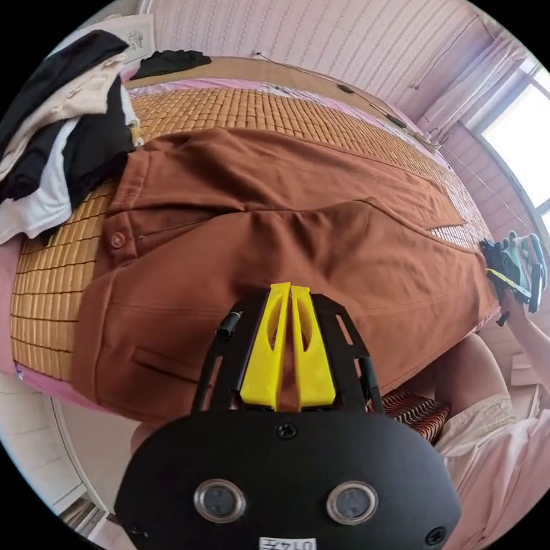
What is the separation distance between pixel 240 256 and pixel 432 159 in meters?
1.426

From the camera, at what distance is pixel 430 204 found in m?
0.475

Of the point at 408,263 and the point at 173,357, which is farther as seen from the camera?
the point at 408,263

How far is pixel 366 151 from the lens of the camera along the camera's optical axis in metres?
0.505

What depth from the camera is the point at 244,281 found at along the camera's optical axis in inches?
8.89

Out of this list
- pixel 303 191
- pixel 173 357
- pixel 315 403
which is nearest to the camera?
pixel 315 403

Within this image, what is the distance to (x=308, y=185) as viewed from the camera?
333 millimetres

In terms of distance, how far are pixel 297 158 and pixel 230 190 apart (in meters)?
0.194

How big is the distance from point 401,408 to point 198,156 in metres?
0.645

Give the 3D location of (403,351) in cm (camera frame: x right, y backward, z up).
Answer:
(21.1, -24.6, -12.5)

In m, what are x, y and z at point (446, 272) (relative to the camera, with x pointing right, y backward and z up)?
(0.443, -0.358, 0.013)

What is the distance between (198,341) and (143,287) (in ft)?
0.308

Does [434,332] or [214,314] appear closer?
[214,314]

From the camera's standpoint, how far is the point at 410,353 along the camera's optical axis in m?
0.249

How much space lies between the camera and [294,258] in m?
0.249

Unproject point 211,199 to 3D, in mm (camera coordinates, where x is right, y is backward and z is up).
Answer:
(-92, -250, 107)

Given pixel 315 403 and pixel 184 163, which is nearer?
pixel 315 403

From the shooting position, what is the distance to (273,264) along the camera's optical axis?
23.6cm

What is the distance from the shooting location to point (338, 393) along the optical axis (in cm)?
5.9

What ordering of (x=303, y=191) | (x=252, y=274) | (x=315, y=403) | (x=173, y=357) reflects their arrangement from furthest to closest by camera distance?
(x=303, y=191) > (x=252, y=274) > (x=173, y=357) > (x=315, y=403)

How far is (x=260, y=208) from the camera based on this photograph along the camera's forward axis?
262 mm

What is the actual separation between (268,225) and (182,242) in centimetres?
11.6
